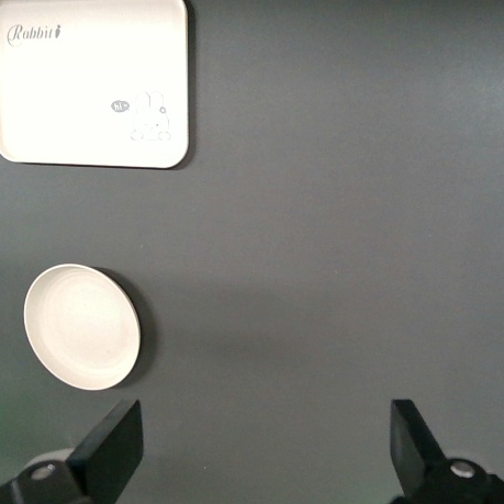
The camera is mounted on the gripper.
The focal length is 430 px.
The plate at (81, 324) is approximately 7.9 in in width.
